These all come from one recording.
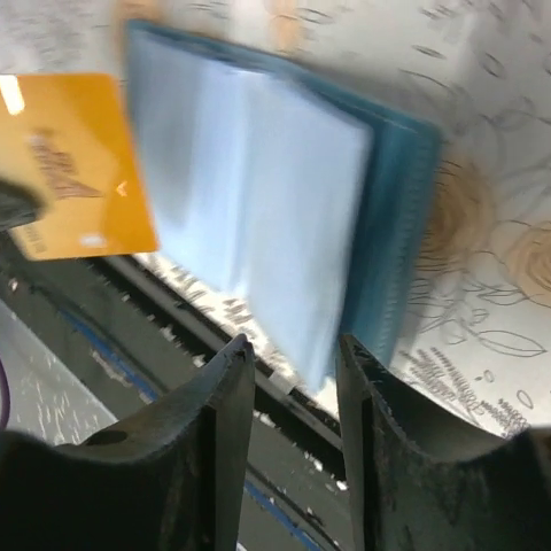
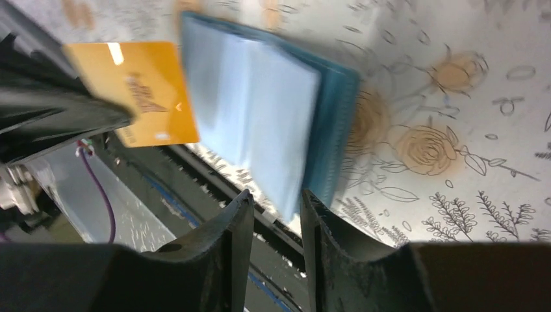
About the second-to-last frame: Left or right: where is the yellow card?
Left.
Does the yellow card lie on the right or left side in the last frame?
Left.
